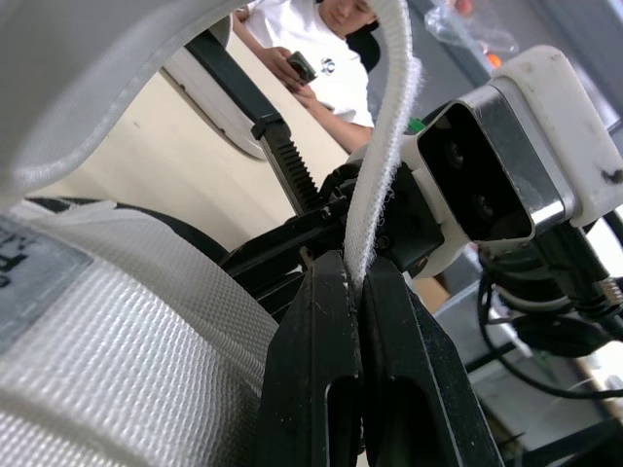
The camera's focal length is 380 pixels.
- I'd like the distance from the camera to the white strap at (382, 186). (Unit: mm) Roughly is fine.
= 88
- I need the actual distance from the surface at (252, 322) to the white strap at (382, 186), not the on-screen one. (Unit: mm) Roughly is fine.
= 48
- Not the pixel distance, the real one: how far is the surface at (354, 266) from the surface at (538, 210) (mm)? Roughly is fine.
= 51
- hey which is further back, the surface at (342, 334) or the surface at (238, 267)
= surface at (238, 267)
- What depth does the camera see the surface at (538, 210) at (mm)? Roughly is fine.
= 96
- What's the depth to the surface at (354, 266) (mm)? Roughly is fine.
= 83
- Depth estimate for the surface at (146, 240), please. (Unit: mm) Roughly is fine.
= 103
